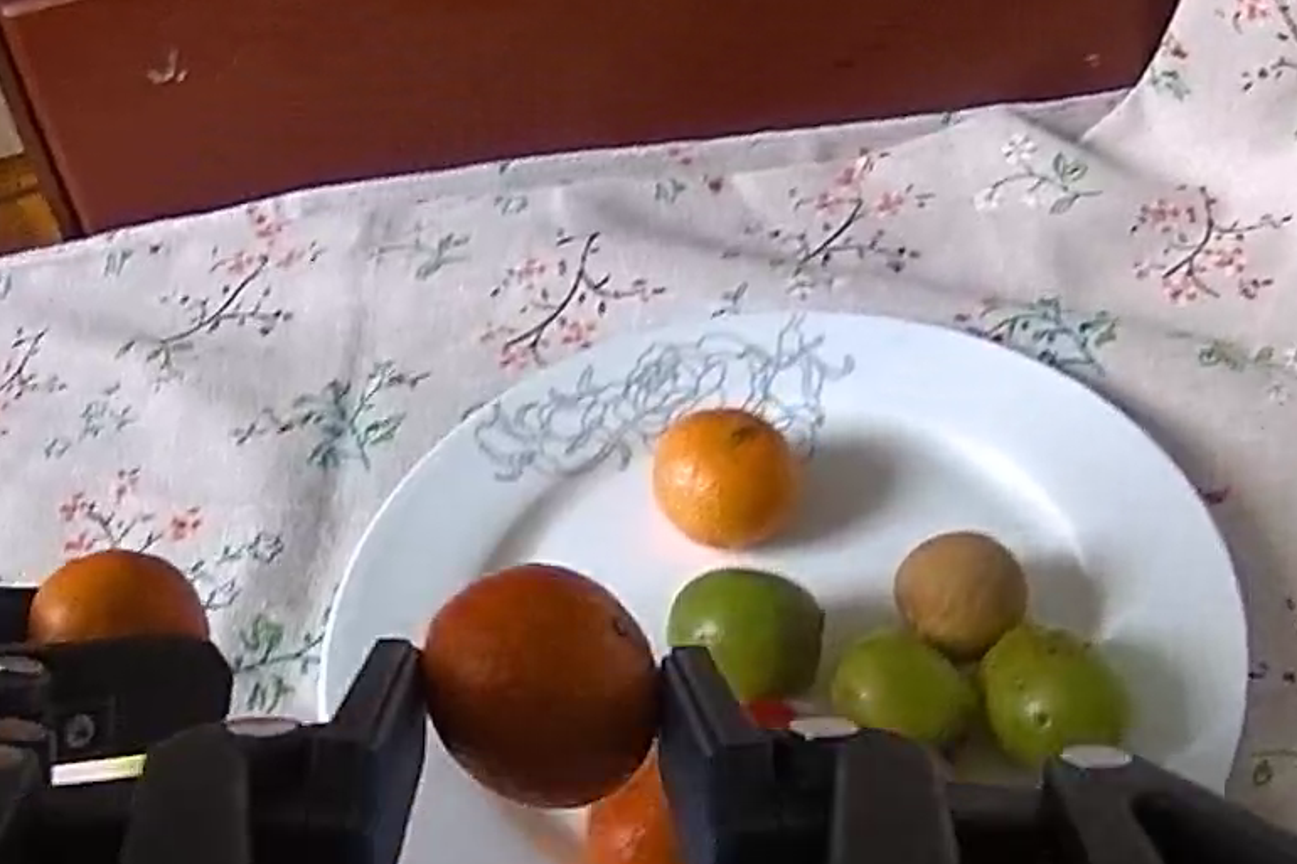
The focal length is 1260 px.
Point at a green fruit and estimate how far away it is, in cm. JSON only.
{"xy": [762, 625], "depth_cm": 24.2}
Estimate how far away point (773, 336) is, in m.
0.332
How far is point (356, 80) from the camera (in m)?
0.408
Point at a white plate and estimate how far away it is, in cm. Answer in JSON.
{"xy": [920, 426], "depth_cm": 30.4}
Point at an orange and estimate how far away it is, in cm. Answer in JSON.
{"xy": [723, 465], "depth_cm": 27.8}
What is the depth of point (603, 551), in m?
0.296
